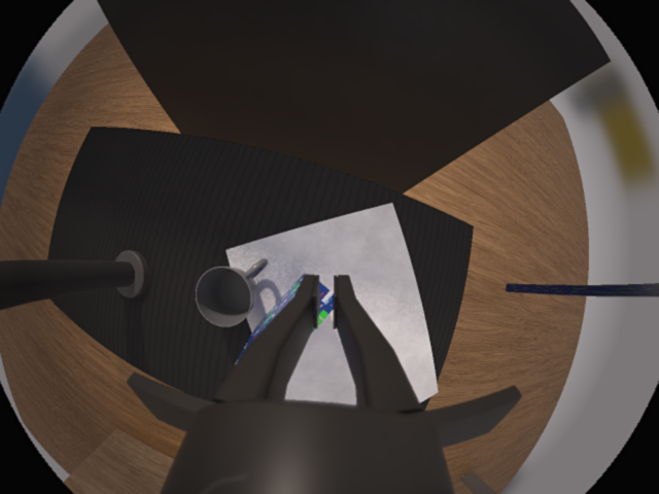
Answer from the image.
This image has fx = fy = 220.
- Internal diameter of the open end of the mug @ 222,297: 0.079m
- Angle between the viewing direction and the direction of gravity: 11 degrees
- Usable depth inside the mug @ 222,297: 0.083m
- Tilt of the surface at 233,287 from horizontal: 0 degrees
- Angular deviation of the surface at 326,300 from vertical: 90 degrees
